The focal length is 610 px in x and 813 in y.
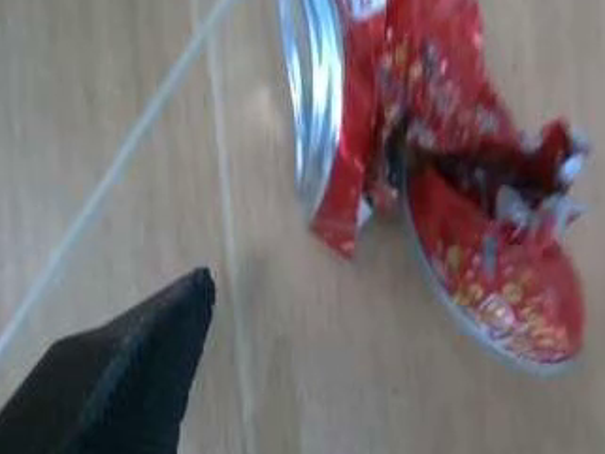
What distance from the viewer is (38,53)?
22.3cm

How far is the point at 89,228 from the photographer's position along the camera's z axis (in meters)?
0.21

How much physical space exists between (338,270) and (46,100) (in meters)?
0.11

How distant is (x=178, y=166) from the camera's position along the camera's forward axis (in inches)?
8.16

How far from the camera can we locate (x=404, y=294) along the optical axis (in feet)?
0.62

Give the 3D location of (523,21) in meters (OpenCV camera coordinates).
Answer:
(0.076, -0.053, 0.201)

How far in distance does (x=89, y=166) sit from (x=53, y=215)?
0.02m

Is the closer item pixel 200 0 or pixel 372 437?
pixel 372 437

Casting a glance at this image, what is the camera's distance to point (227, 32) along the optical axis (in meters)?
0.22

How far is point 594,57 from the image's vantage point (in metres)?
0.20

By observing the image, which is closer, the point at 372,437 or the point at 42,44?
the point at 372,437

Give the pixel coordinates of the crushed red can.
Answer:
(426, 123)

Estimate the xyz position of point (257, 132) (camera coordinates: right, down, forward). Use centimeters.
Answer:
(-1.4, -2.3, 20.6)

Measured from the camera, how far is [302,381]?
0.19 metres

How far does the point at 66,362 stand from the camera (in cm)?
9.2

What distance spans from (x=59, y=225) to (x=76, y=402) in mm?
135

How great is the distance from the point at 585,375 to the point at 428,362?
0.160 ft
